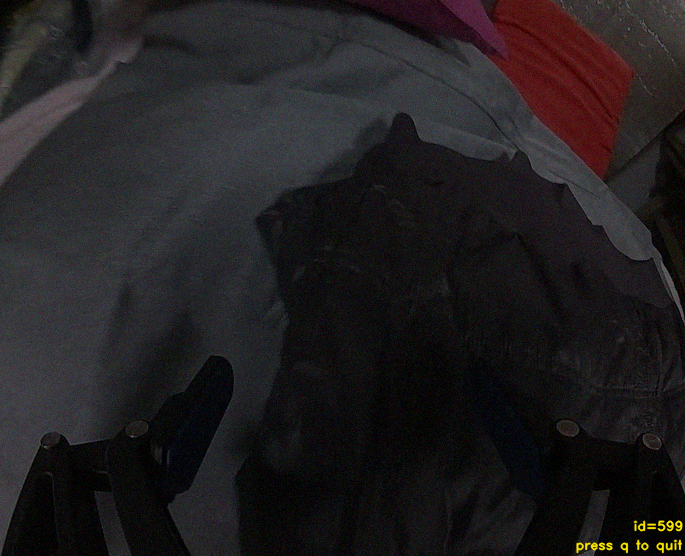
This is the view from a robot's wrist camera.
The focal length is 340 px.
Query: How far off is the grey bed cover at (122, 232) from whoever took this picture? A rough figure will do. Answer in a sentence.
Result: The distance between the lens and the grey bed cover at (122, 232) is 148 millimeters.
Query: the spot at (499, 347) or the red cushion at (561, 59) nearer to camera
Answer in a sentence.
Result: Between the spot at (499, 347) and the red cushion at (561, 59), the one that comes first in depth is the spot at (499, 347).
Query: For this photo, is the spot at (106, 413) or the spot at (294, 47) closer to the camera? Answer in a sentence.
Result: Comparing how far the spot at (106, 413) and the spot at (294, 47) are from the camera, the nearer is the spot at (106, 413).
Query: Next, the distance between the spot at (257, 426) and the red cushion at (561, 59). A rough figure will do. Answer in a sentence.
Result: Measured in 3D, the distance from the spot at (257, 426) to the red cushion at (561, 59) is 766 millimeters.
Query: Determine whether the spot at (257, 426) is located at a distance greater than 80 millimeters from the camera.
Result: Yes.
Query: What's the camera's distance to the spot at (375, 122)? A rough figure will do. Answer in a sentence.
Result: In this image, the depth of the spot at (375, 122) is roughly 252 millimeters.
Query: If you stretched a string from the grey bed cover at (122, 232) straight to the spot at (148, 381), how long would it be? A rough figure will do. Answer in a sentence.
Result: The grey bed cover at (122, 232) and the spot at (148, 381) sit about 80 millimeters from each other.
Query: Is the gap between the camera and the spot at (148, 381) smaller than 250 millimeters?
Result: Yes.
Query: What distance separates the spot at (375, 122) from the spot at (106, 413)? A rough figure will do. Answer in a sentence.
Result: From the spot at (375, 122) to the spot at (106, 413) it is 267 millimeters.
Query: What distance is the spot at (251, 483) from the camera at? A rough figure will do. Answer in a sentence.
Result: By my estimate, the spot at (251, 483) is 111 millimeters from the camera.
